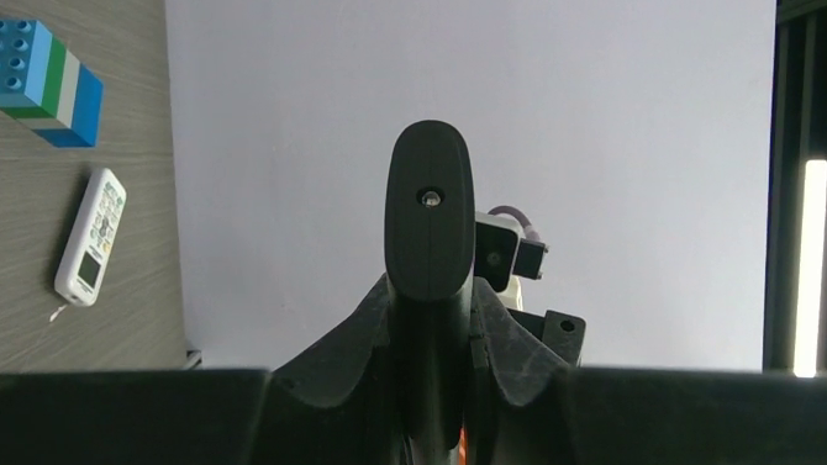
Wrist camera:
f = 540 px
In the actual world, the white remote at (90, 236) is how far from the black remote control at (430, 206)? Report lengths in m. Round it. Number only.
0.51

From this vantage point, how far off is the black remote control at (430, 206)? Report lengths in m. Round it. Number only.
0.09

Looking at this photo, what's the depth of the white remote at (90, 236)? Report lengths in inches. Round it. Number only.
19

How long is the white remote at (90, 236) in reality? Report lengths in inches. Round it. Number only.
5

